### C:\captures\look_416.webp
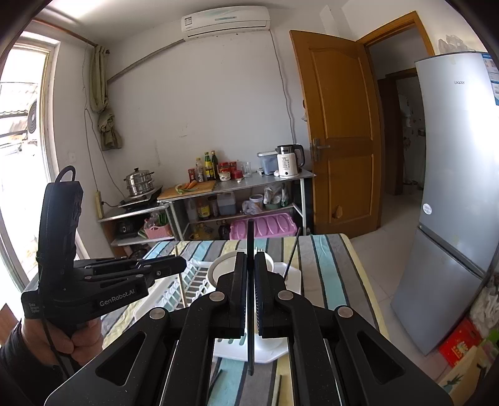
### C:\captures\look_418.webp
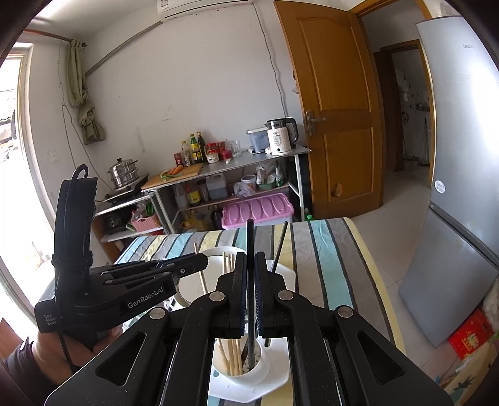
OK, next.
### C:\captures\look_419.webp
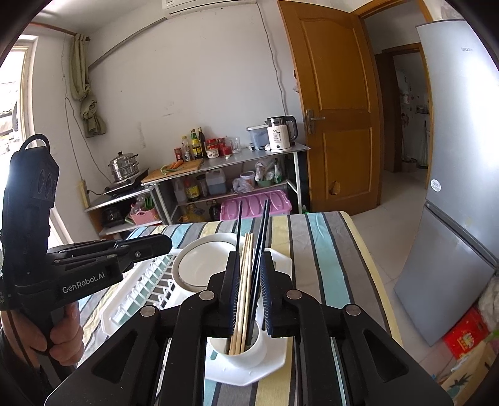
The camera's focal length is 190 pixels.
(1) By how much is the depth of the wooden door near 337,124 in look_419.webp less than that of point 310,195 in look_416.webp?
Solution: 0.31 m.
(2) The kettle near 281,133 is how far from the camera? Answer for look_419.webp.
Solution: 1.19 m.
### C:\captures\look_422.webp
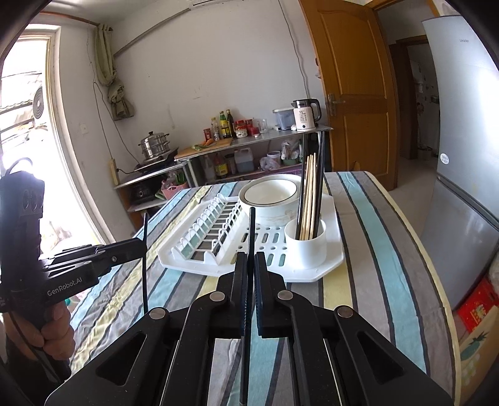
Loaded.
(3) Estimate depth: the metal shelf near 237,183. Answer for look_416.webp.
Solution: 1.46 m.
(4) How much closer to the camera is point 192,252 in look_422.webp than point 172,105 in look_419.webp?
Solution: 1.00 m.
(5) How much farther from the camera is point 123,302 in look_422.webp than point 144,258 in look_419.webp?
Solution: 0.16 m.
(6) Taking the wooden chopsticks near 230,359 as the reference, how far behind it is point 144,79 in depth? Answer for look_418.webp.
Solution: 1.04 m.
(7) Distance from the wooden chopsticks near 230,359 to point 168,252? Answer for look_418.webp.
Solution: 0.41 m.
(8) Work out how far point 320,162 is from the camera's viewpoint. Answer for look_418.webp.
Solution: 1.37 m.
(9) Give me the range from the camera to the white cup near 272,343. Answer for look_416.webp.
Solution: 0.27 m.
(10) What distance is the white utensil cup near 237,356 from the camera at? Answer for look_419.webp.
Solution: 0.18 m.
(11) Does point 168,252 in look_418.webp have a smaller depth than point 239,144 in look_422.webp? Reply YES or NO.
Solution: YES.
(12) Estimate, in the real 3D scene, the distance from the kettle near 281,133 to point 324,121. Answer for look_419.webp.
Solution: 0.39 m.
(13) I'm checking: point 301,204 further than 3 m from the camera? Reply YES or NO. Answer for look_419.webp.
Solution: NO.
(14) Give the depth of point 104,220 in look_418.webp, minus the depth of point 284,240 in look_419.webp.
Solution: 0.92 m.
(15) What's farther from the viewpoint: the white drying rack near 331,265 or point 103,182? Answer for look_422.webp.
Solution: Point 103,182.
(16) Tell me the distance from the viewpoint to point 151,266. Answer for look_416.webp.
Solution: 0.17 m.
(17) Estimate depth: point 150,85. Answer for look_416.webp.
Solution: 1.41 m.
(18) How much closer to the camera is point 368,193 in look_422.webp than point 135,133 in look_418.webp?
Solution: 0.98 m.
